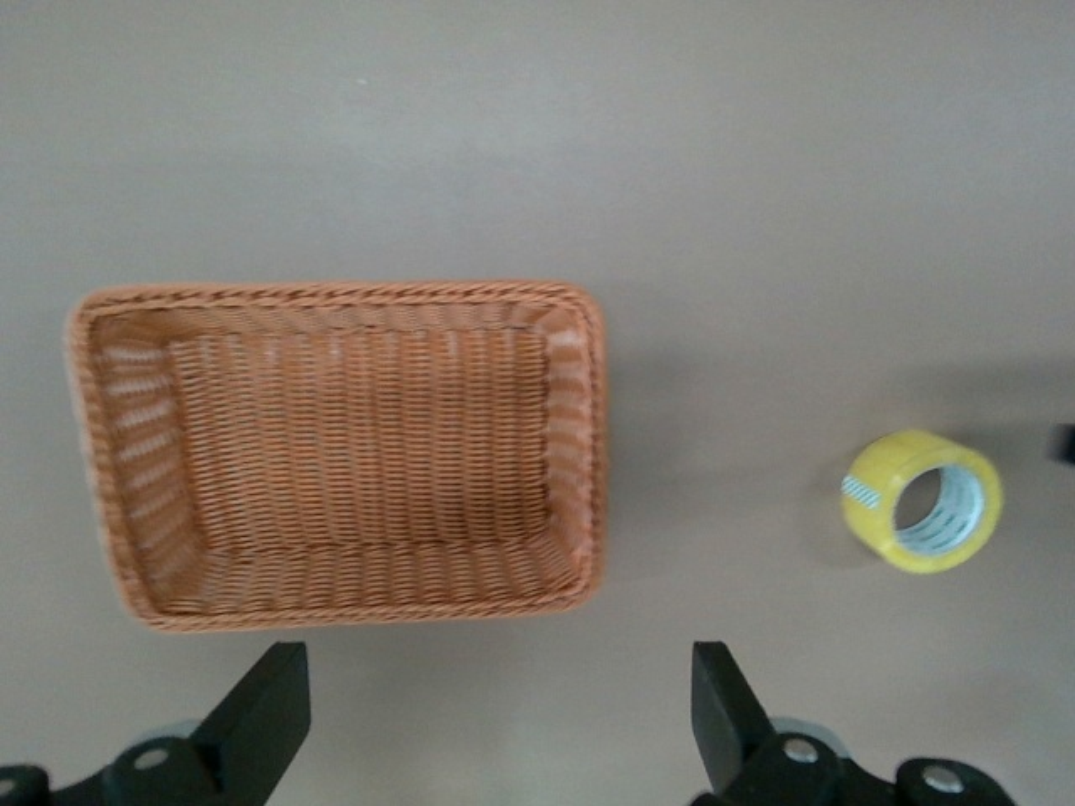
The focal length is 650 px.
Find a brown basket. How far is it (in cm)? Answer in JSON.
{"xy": [336, 454], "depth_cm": 50.0}
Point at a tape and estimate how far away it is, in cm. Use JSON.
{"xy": [922, 502], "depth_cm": 56.5}
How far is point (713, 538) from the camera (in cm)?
54.9
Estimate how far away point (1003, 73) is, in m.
0.482
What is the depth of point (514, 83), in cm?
45.1
